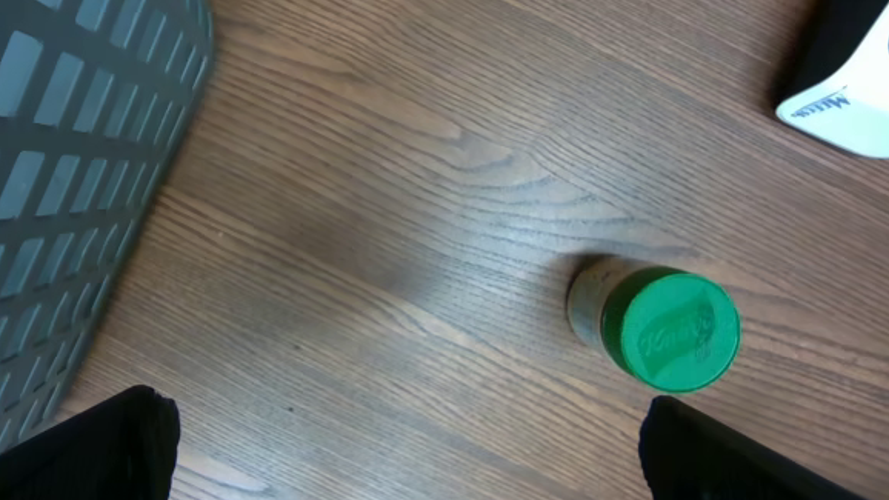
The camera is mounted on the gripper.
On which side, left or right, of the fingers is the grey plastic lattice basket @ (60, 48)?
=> left
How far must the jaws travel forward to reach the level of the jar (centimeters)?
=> 14.8 cm
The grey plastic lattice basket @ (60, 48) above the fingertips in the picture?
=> yes
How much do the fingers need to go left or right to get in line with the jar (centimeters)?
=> right: 13.2 cm
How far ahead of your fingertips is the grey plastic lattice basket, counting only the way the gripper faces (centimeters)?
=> 10.7 cm
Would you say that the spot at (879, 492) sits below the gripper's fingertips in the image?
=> yes
